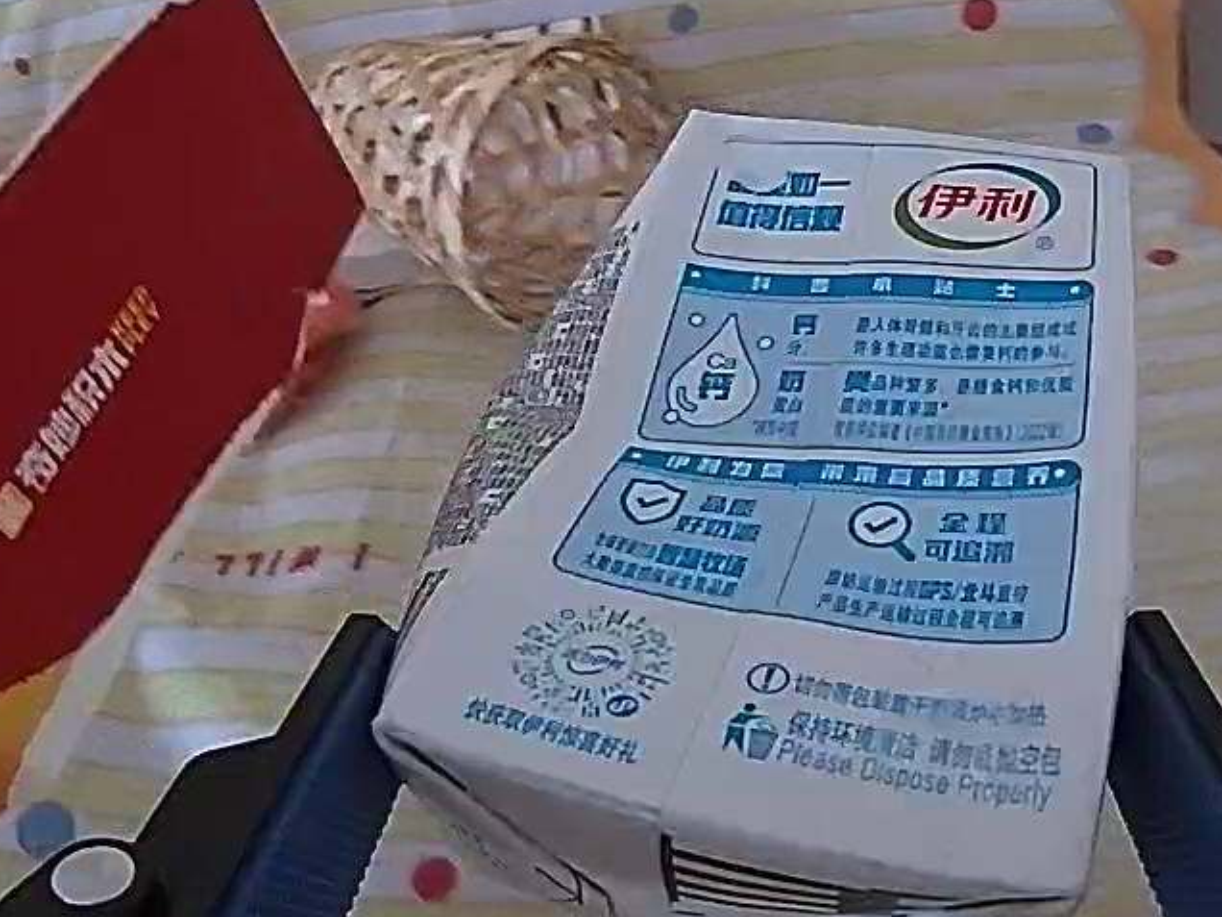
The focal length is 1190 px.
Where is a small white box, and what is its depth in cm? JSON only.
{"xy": [763, 618], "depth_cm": 10.5}
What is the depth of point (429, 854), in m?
0.22
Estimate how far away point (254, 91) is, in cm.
21.6
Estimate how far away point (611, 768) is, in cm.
9.4
